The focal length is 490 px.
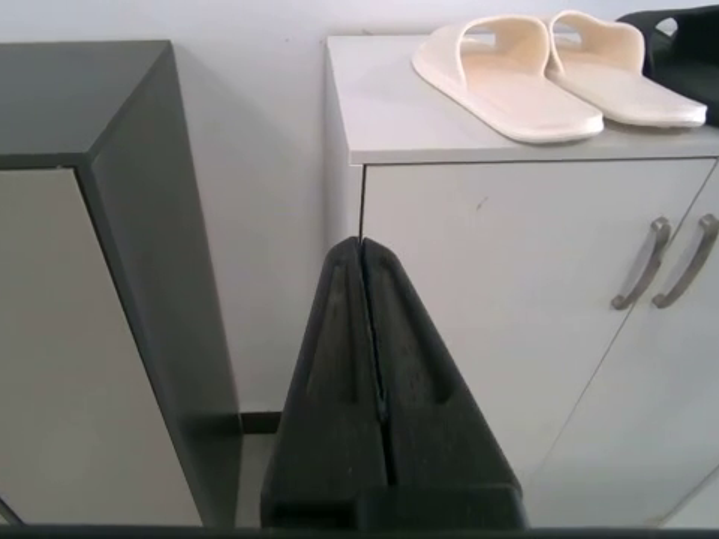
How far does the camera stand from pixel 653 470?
0.486 metres

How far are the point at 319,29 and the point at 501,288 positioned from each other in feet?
0.762

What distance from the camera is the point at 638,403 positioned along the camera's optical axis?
402 millimetres

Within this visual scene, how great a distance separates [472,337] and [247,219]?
24.3cm

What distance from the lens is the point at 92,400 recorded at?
315mm

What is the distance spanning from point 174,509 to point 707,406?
457 millimetres

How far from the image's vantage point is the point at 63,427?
0.328 meters

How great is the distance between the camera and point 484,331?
322 mm

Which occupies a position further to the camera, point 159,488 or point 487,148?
point 159,488

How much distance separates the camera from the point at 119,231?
24.1 cm

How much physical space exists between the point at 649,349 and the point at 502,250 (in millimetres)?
159

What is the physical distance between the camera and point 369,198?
10.03 inches

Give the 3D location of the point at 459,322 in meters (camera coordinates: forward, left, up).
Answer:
(0.313, -0.062, -0.034)

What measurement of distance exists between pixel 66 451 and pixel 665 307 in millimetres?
430

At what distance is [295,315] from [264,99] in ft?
0.799

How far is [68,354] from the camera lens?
0.288 m

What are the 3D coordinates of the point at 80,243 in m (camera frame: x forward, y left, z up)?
(0.243, 0.145, 0.014)

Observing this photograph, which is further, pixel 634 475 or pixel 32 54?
pixel 634 475

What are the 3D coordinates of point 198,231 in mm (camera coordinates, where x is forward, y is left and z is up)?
(422, 142, 34)

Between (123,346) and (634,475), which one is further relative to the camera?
(634,475)

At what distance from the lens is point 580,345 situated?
1.119 feet
